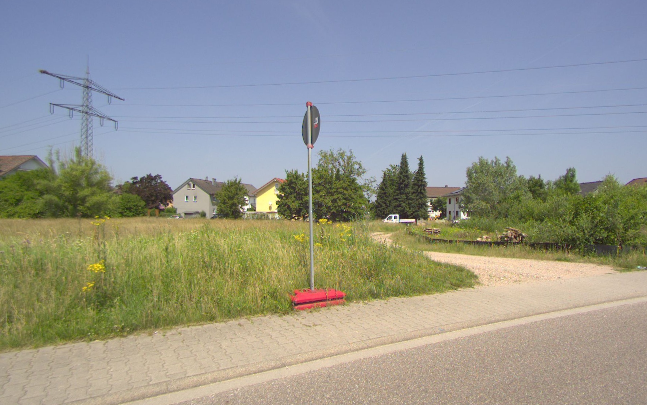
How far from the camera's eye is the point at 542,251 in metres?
11.7

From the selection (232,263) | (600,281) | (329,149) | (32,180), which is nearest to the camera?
(232,263)

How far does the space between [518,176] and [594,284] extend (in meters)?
40.4

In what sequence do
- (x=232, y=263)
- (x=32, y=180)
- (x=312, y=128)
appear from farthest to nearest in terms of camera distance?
(x=32, y=180), (x=232, y=263), (x=312, y=128)

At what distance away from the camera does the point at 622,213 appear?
39.3ft

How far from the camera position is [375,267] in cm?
705

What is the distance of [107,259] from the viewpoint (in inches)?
208

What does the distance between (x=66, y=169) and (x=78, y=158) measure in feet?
26.8

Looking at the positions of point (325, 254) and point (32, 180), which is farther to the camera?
point (32, 180)

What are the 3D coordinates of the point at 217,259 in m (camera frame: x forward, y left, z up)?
(5.77, 1.72, -0.89)

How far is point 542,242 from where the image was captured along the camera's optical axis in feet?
40.4

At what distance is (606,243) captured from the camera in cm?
1112

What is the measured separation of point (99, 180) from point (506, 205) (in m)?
51.8

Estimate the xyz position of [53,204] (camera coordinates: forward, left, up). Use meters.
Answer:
(49.98, 37.89, -0.32)

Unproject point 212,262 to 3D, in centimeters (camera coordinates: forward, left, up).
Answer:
(573, 179, -93)

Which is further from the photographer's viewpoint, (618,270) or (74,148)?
(74,148)

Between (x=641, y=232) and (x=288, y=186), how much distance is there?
4807 centimetres

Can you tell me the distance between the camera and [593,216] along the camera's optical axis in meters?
11.3

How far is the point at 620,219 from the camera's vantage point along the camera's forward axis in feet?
38.8

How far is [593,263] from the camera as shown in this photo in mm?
9736

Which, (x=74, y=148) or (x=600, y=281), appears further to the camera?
(x=74, y=148)

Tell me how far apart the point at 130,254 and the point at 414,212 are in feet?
221

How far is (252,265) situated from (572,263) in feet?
28.5
